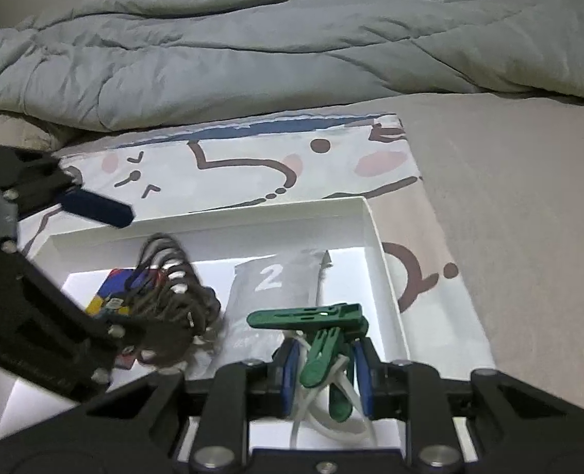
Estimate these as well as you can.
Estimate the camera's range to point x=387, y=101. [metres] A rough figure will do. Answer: 0.62
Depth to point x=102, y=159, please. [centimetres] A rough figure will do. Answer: 52
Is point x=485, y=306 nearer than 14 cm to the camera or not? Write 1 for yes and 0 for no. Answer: 0
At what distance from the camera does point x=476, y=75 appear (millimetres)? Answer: 612
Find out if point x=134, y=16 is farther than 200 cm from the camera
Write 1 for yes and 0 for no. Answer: 0
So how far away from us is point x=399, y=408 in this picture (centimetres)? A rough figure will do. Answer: 9
